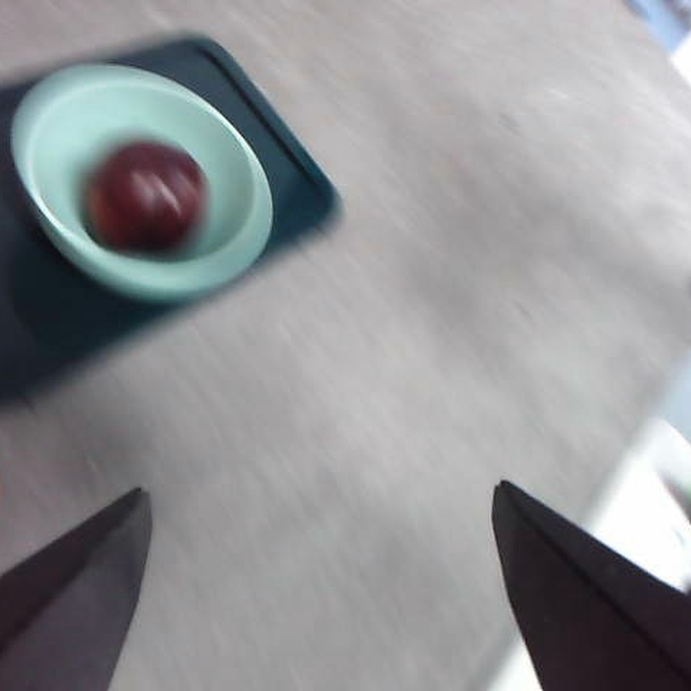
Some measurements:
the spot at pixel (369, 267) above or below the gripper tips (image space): Above.
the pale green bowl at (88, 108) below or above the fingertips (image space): Above.
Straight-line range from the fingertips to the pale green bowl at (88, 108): 30.1cm.
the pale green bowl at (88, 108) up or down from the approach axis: Up.
